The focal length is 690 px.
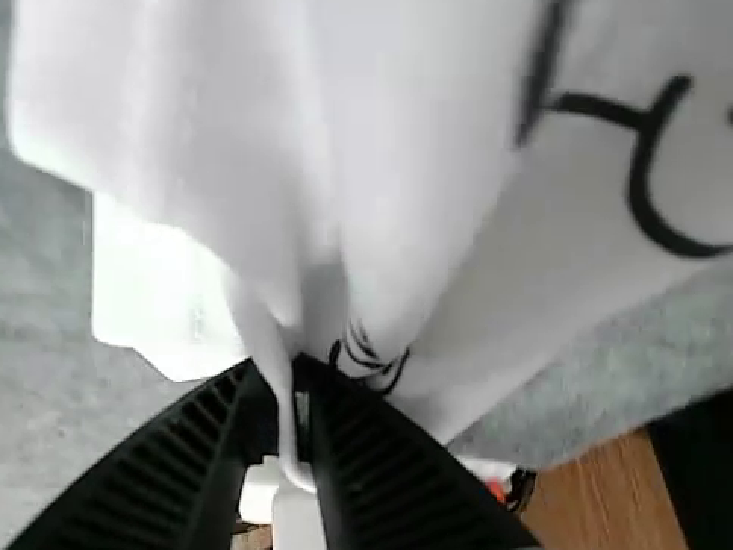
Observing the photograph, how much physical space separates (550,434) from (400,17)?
0.688 ft

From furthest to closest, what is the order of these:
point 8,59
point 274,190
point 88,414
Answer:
point 88,414, point 274,190, point 8,59

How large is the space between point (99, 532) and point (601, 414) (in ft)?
0.682

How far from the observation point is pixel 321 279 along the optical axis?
0.438ft

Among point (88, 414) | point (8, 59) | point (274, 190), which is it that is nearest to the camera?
point (8, 59)

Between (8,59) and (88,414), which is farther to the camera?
(88,414)

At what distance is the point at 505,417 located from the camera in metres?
0.245

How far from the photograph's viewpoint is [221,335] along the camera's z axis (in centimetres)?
15.8

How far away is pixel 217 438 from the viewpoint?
10.5 cm

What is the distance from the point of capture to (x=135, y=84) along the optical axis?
0.094 metres

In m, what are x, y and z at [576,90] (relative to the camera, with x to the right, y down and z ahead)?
(0.032, -0.029, 0.110)

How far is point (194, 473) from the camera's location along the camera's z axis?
0.316 feet

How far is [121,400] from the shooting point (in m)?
0.196

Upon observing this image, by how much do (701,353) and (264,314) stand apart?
0.476 ft

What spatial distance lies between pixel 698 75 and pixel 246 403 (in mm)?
89

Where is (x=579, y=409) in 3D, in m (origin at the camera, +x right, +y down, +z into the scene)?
(0.073, 0.046, 0.247)

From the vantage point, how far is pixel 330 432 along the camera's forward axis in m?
0.107

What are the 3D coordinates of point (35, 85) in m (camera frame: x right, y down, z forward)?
(-0.047, -0.027, 0.095)

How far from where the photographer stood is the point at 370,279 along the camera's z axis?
5.20 inches

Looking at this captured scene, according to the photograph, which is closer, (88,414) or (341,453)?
(341,453)

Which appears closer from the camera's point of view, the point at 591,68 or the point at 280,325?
the point at 591,68

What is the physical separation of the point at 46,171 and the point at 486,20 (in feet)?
0.241
